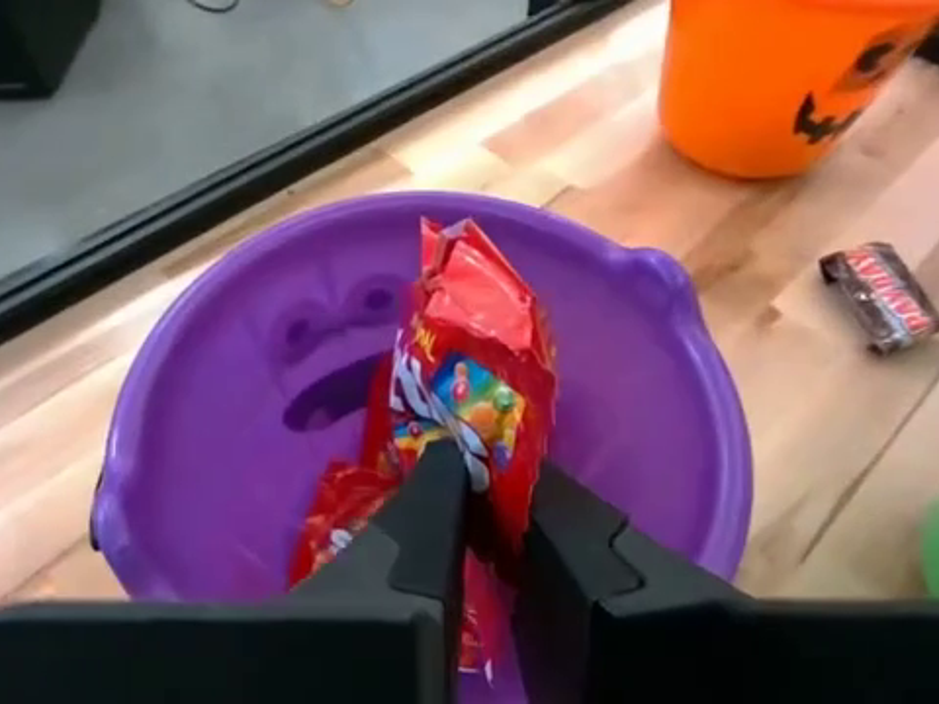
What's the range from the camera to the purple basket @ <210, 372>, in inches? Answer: approx. 7.9 inches
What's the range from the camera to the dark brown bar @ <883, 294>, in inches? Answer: approx. 13.3 inches
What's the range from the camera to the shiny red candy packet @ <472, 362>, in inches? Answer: approx. 3.7 inches
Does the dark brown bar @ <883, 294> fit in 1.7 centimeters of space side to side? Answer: nope
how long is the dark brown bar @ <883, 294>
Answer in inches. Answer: approx. 2.5 inches
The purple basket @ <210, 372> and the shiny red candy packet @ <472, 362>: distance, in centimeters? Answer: approx. 12.8 centimeters
